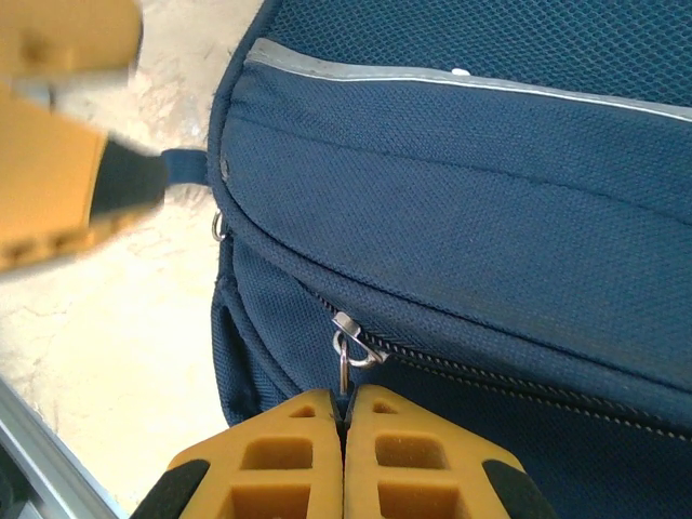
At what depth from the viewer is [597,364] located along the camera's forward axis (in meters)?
0.076

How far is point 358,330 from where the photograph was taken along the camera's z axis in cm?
9.3

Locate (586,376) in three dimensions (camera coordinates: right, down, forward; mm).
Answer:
(43, 21, 75)

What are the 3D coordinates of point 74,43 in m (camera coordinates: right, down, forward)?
(-0.044, -0.034, 0.068)

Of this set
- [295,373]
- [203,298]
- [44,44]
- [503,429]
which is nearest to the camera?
[44,44]

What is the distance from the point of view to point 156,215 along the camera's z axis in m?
0.267

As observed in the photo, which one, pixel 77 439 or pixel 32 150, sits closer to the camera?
pixel 32 150

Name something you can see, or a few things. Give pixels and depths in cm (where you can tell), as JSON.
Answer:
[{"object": "student bag", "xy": [465, 185]}, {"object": "tabletop", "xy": [119, 358], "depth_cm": 25.7}]

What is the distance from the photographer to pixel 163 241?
26.0cm

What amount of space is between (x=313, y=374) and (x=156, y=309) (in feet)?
0.560

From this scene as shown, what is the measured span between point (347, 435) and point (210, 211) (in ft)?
0.671

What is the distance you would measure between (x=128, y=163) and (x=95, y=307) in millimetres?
189

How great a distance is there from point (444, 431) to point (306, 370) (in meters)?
0.054

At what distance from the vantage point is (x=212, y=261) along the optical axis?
0.242 metres

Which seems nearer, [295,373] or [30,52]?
[30,52]

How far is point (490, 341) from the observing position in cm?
8.0

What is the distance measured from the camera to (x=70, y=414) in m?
0.265

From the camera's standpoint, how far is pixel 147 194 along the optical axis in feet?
0.404
